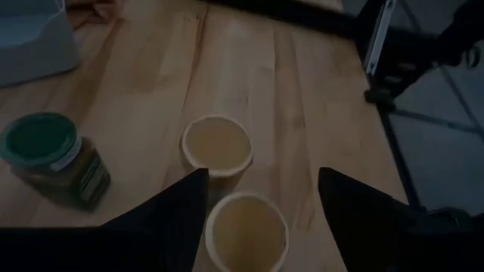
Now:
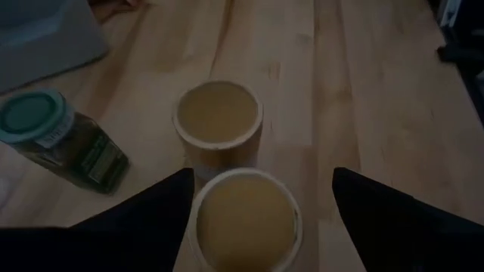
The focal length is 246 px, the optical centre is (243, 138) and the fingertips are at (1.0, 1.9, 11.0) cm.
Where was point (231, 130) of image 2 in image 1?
[230, 161]
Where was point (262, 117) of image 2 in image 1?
[253, 151]
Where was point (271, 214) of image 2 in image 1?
[266, 228]
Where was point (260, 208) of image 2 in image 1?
[258, 223]
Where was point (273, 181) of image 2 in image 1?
[267, 202]
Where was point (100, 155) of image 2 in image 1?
[93, 175]
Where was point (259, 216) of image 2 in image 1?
[257, 230]
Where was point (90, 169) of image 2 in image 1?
[83, 189]
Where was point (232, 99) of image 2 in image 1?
[229, 134]
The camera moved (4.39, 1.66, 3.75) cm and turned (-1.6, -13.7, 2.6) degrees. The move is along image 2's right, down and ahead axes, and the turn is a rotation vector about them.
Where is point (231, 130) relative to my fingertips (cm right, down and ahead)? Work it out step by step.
In image 1: (230, 161)
Lens distortion: small
With the camera's turn undone = (230, 161) rotated by (1.6, 13.7, -2.6) degrees = (290, 154)
Disparity in x = 290 - 231 = 59 px
Pixels from centre = 290 - 243 = 47 px
Depth = (focal length * move right - pixels from centre * move ahead) / disparity = (246 * 4.39 - 47 * 3.75) / 59 = (1079.94 - 176.25) / 59 = 903.69 / 59 = 15.3 cm
Right of the camera = (x - centre x) * depth / focal length = (231 - 243) * 15.3 / 246 = -0.7 cm
Down from the camera = (y - centre y) * depth / focal length = (130 - 138) * 15.3 / 246 = -0.5 cm
Offset = (right, down, depth) - fingertips = (-0.7, -0.5, 15.3) - (1.0, 1.9, 11.0) = (-1.7, -2.4, 4.3) cm
Between the fingers? no
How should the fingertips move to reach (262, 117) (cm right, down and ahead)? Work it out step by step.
In image 1: (253, 151)
Lens distortion: small
With the camera's turn undone = (253, 151) rotated by (1.6, 13.7, -2.6) degrees = (314, 143)
Disparity in x = 314 - 262 = 52 px
Pixels from centre = 314 - 243 = 71 px
Depth = (focal length * move right - pixels from centre * move ahead) / disparity = (246 * 4.39 - 71 * 3.75) / 52 = (1079.94 - 266.25) / 52 = 813.69 / 52 = 15.6 cm
Right of the camera = (x - centre x) * depth / focal length = (262 - 243) * 15.6 / 246 = 1.2 cm
Down from the camera = (y - centre y) * depth / focal length = (117 - 138) * 15.6 / 246 = -1.3 cm
Offset = (right, down, depth) - fingertips = (1.2, -1.3, 15.6) - (1.0, 1.9, 11.0) = (0.2, -3.2, 4.6) cm
Between the fingers? no
